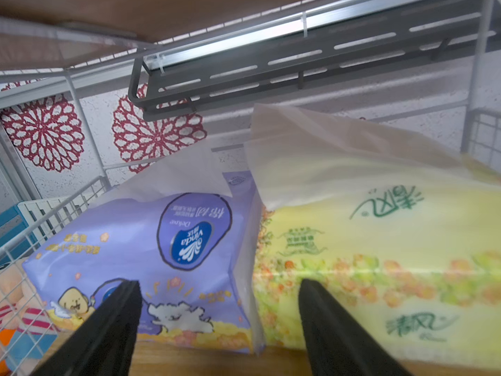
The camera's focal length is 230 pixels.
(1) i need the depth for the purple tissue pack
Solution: 0.124 metres
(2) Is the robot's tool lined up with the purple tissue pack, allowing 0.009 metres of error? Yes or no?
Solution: No
